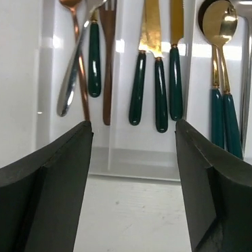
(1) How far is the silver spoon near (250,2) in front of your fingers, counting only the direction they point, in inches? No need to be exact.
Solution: 7 in ahead.
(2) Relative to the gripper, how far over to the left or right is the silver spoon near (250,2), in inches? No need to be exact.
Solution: Maybe 5 in right.
